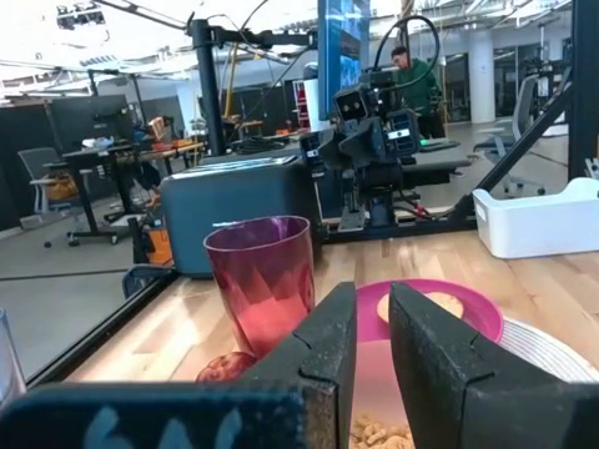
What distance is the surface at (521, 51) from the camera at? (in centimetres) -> 442.6
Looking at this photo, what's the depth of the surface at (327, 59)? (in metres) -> 1.044
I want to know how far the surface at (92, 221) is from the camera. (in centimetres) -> 441.4
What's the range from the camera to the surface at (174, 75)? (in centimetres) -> 523.2
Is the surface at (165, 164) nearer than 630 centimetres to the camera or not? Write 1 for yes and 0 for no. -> 1
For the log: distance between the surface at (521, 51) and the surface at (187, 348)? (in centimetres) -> 521.9
